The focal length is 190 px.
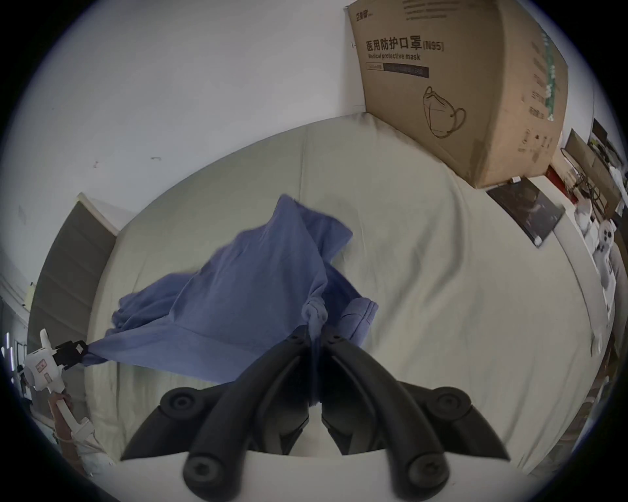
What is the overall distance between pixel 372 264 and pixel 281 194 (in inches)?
9.61

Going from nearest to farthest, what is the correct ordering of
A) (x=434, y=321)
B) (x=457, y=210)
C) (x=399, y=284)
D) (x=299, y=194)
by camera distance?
(x=434, y=321) → (x=399, y=284) → (x=457, y=210) → (x=299, y=194)

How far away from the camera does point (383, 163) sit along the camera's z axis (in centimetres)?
37.1

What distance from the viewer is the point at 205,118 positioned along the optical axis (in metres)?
0.516

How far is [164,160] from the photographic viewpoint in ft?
1.893

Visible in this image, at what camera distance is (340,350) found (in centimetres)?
7.5

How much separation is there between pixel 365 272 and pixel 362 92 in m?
0.773

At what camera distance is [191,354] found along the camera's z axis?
7.39 inches

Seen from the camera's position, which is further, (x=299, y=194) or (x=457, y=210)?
(x=299, y=194)

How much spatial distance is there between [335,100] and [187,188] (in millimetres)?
677

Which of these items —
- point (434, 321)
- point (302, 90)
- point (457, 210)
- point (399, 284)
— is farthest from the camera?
point (302, 90)

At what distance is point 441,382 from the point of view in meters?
0.142

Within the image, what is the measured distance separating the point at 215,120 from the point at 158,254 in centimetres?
53.8

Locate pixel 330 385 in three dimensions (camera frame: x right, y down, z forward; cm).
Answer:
(0.8, 6.5, 7.5)

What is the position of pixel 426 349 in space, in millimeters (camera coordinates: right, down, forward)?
(130, 113, 170)

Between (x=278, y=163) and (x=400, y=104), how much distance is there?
0.418m

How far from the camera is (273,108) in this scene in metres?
0.569

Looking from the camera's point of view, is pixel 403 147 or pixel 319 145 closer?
pixel 403 147

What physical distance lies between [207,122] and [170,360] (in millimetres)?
775

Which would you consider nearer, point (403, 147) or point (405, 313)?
point (405, 313)

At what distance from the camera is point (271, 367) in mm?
64

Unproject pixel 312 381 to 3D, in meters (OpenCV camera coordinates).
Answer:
(-0.001, 0.068, 0.082)

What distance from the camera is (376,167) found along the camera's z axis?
0.366 m
